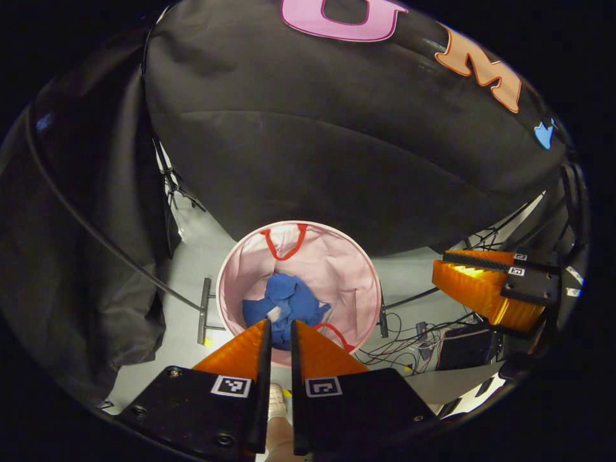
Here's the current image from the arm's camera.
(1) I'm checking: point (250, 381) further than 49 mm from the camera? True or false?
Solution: True
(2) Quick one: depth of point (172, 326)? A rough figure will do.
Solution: 636 mm
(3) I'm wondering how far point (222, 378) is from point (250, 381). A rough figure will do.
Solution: 12 mm
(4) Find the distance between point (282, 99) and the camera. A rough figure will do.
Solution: 342 mm
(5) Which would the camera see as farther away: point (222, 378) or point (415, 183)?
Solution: Point (415, 183)
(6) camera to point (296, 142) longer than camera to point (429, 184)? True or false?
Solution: False
